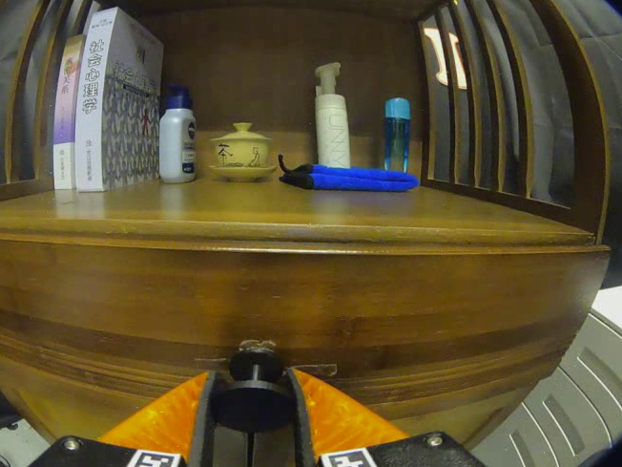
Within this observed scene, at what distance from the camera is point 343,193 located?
12.01 inches

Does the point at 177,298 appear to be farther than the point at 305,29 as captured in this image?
No

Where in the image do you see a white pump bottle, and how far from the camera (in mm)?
[331, 120], 391 mm

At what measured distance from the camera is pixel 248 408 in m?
0.109

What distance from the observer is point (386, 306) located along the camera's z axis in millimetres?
157

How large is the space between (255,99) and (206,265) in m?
0.403

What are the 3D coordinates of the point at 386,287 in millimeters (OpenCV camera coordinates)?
(39, 31, 155)

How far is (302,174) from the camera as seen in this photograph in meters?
0.333

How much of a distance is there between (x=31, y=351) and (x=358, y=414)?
218 millimetres

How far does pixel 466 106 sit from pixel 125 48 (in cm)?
44.3

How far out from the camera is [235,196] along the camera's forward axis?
247 millimetres

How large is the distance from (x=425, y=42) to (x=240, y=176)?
1.408 ft

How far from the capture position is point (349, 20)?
1.385 feet

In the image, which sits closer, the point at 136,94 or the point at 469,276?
the point at 469,276

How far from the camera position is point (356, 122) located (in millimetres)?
480

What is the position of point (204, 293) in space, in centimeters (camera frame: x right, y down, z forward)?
(-5.1, 3.4, 14.3)

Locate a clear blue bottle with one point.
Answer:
(397,133)

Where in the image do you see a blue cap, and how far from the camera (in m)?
(179, 99), 0.317 m

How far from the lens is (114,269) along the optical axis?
0.134 metres

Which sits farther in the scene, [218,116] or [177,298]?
[218,116]

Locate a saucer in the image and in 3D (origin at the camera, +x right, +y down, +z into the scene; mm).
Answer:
(244, 175), at (-77, -80, 362)

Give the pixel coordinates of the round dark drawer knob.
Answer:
(253, 403)
